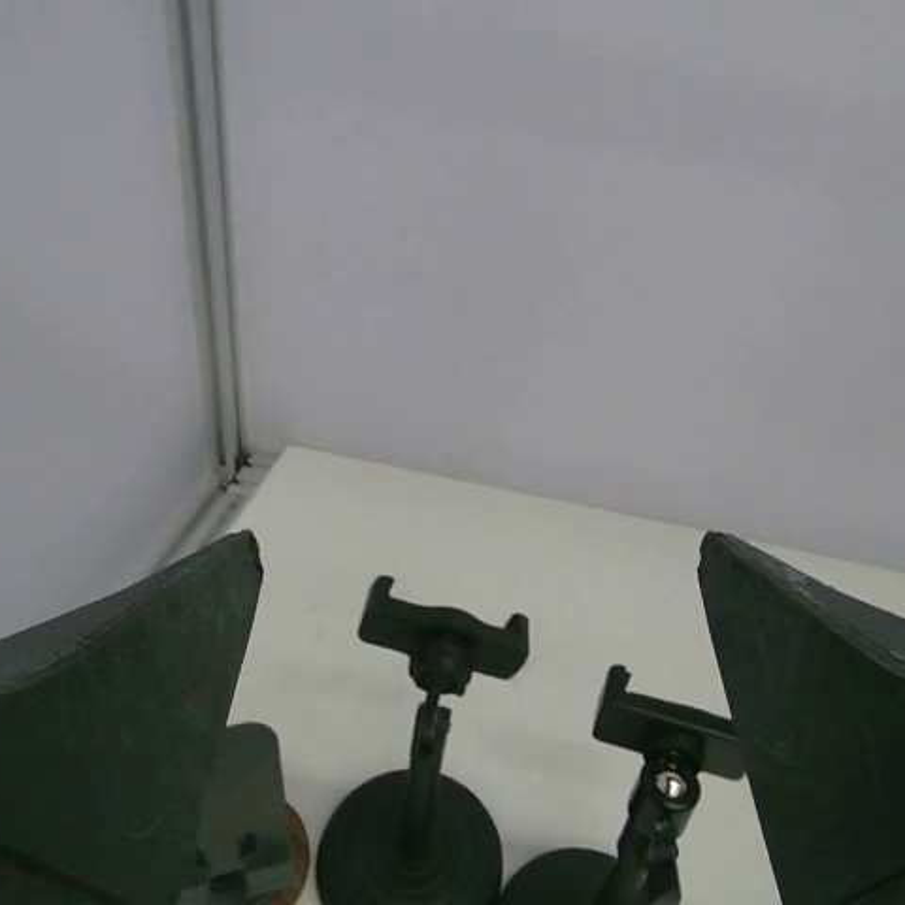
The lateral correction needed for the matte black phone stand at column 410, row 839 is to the left.
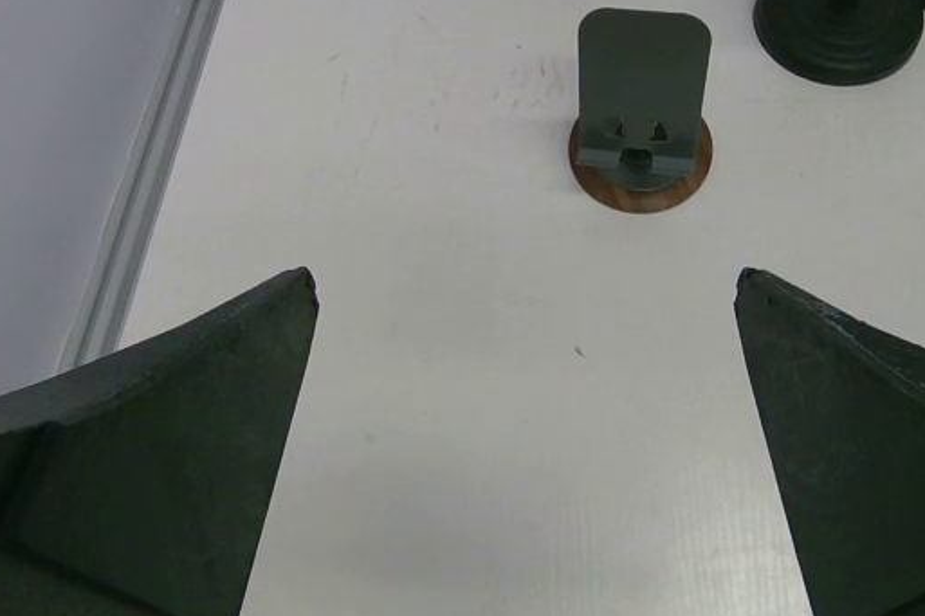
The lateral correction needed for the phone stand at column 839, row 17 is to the right.
